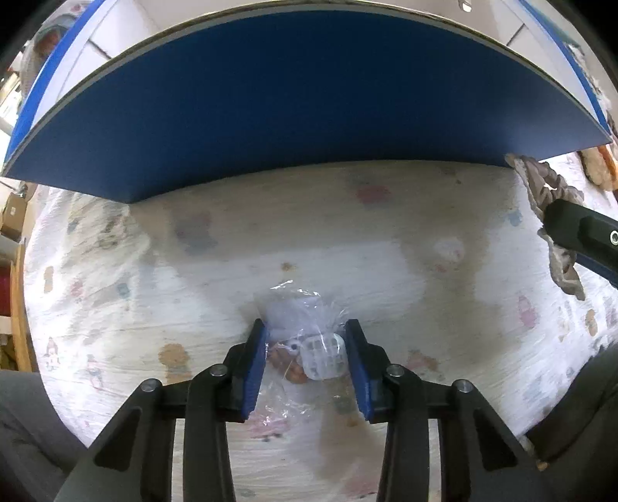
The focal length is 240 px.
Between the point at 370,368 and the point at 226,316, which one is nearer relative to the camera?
the point at 370,368

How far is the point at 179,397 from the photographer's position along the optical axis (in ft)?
0.213

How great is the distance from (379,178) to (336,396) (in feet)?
0.409

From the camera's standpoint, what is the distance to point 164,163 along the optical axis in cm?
9.9

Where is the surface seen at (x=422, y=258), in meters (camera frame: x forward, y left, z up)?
(0.123, -0.065, 0.002)

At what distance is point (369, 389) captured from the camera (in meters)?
0.070

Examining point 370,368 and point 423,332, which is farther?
point 423,332

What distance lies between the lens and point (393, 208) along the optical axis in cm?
13.0

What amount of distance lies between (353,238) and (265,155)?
6.6cm

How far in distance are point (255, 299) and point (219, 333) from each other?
0.090 ft

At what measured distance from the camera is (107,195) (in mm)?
112

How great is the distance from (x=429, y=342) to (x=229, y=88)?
0.473ft

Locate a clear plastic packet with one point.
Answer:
(304,340)

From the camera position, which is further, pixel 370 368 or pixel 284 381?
pixel 284 381

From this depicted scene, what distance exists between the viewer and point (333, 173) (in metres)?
0.135

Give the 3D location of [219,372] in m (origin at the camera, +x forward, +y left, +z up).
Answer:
(0.075, 0.031, -0.039)

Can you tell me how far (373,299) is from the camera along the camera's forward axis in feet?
0.390

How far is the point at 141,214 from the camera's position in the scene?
0.432 ft
